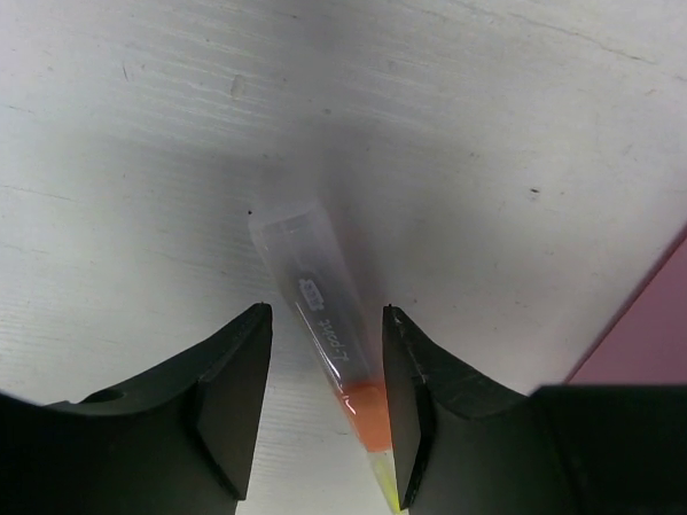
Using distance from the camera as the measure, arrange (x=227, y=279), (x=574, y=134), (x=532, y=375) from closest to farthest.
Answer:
(x=574, y=134) → (x=227, y=279) → (x=532, y=375)

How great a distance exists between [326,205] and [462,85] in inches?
1.96

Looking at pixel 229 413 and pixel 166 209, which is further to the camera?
pixel 166 209

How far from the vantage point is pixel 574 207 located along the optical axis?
5.40 inches

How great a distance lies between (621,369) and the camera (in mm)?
170

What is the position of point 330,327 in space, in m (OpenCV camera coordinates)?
(-0.004, 0.023, 0.147)

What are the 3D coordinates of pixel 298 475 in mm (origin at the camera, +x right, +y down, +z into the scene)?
(-23, 111, 226)

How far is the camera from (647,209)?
13.8 centimetres

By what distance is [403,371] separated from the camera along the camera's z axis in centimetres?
10.2

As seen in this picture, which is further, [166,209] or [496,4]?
[166,209]

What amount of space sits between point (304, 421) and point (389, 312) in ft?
0.29

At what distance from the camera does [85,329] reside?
16.4cm

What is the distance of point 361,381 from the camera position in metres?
0.16

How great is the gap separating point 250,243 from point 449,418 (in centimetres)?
9.6

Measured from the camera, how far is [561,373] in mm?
182

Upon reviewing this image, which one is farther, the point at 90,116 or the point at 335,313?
the point at 335,313

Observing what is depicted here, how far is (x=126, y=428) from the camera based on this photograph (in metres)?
0.06

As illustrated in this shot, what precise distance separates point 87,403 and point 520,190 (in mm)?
120

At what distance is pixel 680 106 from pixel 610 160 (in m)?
0.02

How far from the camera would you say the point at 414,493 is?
0.287ft

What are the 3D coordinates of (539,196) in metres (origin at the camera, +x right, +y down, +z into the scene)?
(0.059, -0.018, 0.135)

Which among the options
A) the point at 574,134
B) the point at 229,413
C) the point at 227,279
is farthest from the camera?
the point at 227,279

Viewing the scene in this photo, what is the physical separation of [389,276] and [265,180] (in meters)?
0.05
